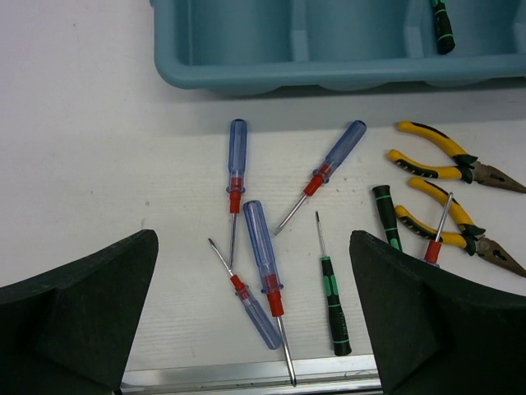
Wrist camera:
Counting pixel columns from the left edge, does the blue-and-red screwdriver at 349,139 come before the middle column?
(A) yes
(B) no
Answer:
(B) no
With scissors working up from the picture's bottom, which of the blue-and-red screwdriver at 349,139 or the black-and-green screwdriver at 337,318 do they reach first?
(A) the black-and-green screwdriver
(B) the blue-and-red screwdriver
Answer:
(A) the black-and-green screwdriver
